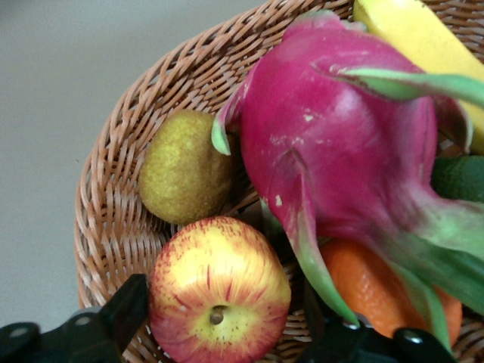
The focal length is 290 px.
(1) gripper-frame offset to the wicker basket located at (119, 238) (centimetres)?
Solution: left: 5.9 / up: 3.3 / back: 0.0
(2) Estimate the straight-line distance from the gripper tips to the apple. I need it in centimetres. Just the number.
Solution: 4.3
